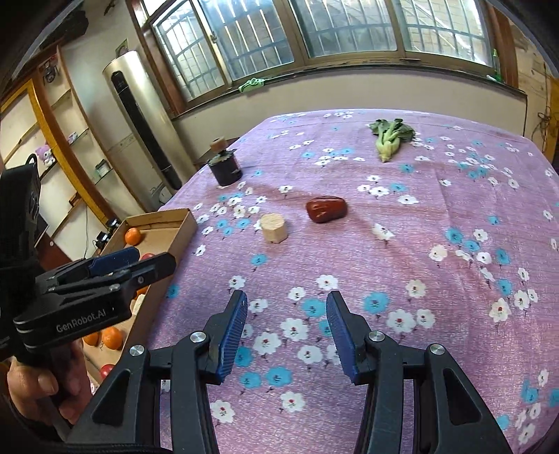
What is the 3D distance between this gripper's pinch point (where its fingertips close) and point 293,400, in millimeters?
95

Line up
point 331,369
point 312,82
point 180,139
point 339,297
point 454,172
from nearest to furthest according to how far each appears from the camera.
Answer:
1. point 339,297
2. point 331,369
3. point 454,172
4. point 312,82
5. point 180,139

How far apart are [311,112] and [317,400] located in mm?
712

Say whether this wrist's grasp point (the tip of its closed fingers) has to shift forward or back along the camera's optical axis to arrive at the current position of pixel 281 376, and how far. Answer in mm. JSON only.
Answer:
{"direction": "forward", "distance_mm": 28}

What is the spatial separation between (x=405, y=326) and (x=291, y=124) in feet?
1.933

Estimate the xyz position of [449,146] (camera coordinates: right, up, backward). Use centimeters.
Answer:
(32.5, 18.6, -30.3)

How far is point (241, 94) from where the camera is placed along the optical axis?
1268mm

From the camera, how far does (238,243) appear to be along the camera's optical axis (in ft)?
0.945

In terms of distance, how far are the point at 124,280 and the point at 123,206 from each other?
2180mm

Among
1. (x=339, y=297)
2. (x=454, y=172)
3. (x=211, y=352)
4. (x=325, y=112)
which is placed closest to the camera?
(x=211, y=352)

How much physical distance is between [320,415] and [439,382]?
0.122 metres

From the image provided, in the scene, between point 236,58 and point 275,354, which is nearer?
point 275,354

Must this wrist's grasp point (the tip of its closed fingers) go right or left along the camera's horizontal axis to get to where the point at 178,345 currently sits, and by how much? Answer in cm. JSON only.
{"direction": "left", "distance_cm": 4.3}

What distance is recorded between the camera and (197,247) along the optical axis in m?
0.310

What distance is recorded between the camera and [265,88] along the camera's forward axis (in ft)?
3.829

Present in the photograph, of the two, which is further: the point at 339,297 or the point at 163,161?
the point at 163,161

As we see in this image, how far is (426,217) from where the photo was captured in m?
0.216

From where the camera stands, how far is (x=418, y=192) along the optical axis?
0.248 meters

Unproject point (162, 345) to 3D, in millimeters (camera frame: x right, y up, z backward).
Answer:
(-148, -126, -206)

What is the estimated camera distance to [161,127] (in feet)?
4.806

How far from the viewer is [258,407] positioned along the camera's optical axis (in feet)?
0.463

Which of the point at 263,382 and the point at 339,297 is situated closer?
the point at 339,297

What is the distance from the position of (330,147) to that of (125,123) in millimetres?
2075

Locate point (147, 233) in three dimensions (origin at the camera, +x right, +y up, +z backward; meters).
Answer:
(-0.278, 0.015, -0.372)

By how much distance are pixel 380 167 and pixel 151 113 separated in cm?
192.8

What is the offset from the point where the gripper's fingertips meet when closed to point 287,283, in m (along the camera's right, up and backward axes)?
(0.001, -0.008, -0.093)

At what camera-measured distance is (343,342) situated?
0.081 meters
